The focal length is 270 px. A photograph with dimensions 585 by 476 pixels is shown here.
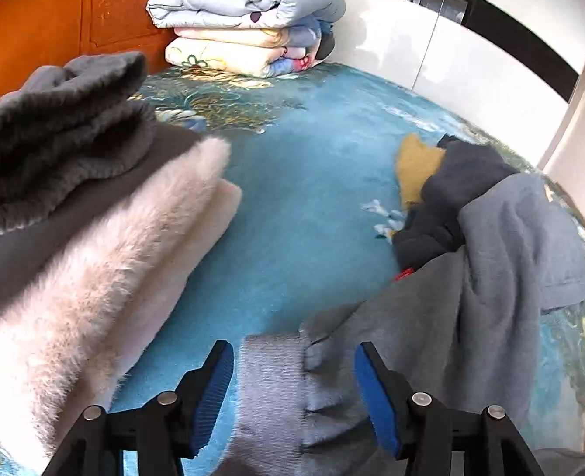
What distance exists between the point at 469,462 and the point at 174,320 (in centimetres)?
22.9

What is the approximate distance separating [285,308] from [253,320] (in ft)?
0.103

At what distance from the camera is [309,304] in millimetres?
246

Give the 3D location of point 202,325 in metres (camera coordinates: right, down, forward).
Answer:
(-0.078, 0.074, 0.214)

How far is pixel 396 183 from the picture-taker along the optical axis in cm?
44.4

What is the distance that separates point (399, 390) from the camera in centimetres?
7.3

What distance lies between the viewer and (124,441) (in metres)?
0.049

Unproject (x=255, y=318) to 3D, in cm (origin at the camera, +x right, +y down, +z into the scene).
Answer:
(-3.3, 7.0, 22.8)

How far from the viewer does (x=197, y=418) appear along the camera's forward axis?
0.204 feet

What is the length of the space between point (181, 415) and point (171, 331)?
0.529ft

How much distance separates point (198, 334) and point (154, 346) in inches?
1.63

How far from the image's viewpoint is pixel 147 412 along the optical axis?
0.057m

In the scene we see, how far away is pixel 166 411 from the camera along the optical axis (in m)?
0.059

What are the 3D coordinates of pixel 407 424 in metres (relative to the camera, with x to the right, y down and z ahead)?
(0.034, 0.053, 0.059)

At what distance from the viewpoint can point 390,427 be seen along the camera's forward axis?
0.061 metres

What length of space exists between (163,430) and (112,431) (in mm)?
19

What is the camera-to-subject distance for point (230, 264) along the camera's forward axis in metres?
0.264

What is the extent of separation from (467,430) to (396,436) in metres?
0.024
